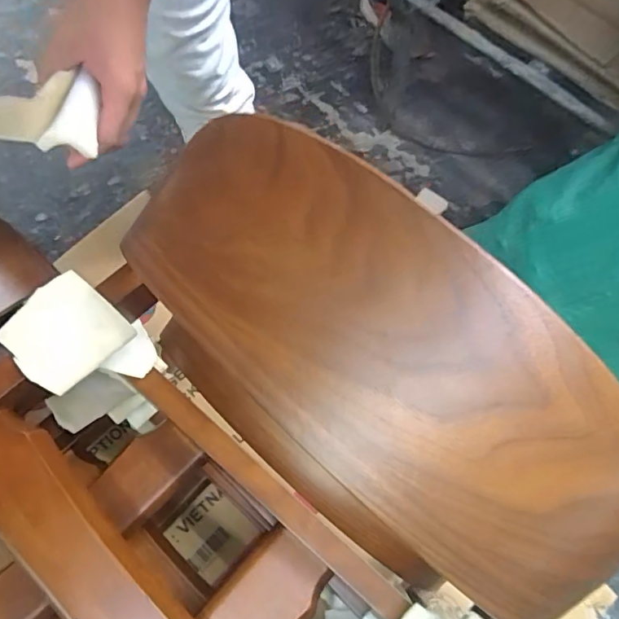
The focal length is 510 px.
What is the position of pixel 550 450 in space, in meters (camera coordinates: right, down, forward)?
(0.137, 0.083, 0.295)

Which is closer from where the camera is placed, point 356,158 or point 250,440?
point 356,158

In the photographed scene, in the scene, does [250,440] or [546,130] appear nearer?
[250,440]

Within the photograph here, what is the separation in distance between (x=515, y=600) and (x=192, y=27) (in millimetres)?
656

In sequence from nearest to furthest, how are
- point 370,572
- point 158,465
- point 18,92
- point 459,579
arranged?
point 459,579
point 370,572
point 158,465
point 18,92

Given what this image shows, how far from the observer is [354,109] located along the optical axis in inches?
56.29

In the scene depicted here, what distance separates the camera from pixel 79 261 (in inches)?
41.00

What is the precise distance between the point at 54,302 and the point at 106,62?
0.220m

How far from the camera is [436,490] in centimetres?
31.1

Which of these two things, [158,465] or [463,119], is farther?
[463,119]

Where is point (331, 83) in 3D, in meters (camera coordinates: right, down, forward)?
(0.047, -0.577, 1.444)

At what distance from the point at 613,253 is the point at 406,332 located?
1.644ft

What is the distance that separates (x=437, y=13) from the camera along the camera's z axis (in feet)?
3.687

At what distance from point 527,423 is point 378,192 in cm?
16.2

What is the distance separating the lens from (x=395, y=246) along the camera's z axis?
31.7cm

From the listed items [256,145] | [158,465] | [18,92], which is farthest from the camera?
[18,92]

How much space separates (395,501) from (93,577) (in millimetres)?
281

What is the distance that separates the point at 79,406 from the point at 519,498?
1.649 ft

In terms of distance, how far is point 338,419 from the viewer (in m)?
0.327

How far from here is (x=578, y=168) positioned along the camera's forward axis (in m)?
0.760

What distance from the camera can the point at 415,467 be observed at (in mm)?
315

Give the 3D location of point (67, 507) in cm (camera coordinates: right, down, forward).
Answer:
(-22.1, 18.0, 42.4)

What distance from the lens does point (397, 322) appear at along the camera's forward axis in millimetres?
314
